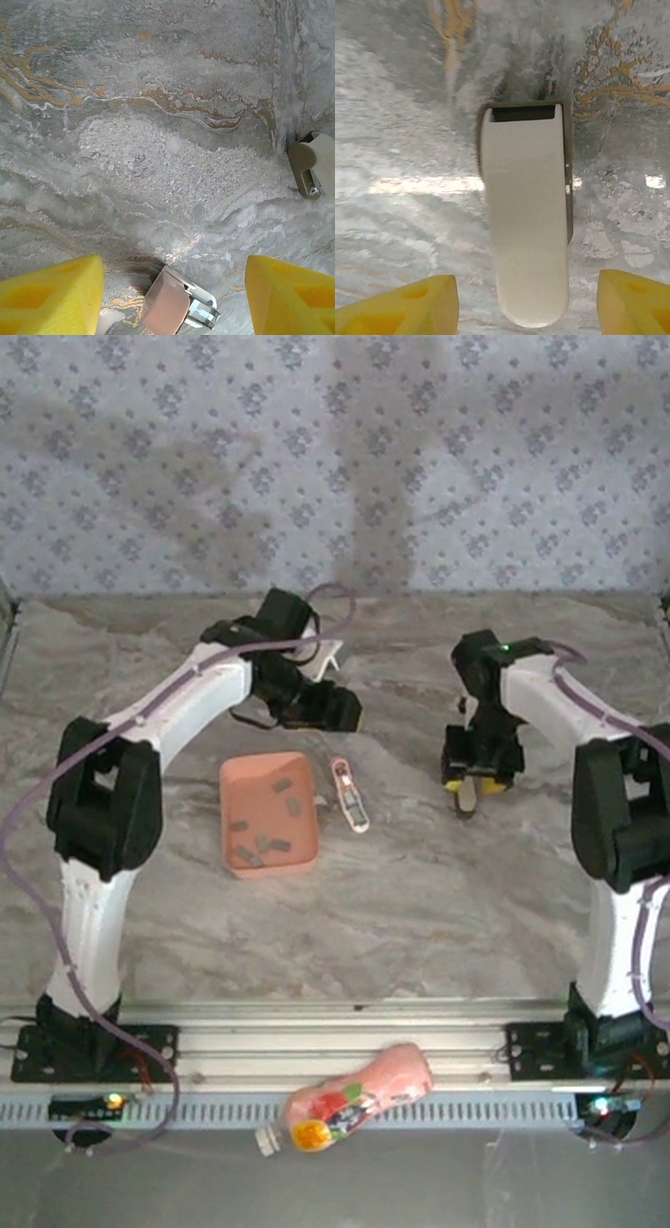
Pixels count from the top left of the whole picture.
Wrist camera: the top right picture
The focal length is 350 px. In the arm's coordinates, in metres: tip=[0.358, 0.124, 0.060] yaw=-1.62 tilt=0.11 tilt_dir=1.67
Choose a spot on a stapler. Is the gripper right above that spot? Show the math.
Stapler: pixel (524, 218)
Where the gripper would land: (530, 267)
Offset right in the picture ≈ -0.002 m
Offset up in the picture ≈ 0.015 m
Picture right, in the arm's axes = (cos(yaw), sin(yaw)) = (cos(-1.62), sin(-1.62)) = (-0.049, -0.999)
Picture up, in the arm's axes = (-sin(yaw), cos(yaw)) = (0.999, -0.049)
Move = offset right × picture right + offset up × picture up = -0.002 × (-0.049, -0.999) + 0.015 × (0.999, -0.049) = (0.015, 0.001) m
Goal = tip + move = (0.358, 0.124) + (0.015, 0.001) = (0.373, 0.125) m
Distance to move = √(0.015² + 0.001²) = 0.015 m
Lined up (within 0.02 m)? 0.015 < 0.02, so yes
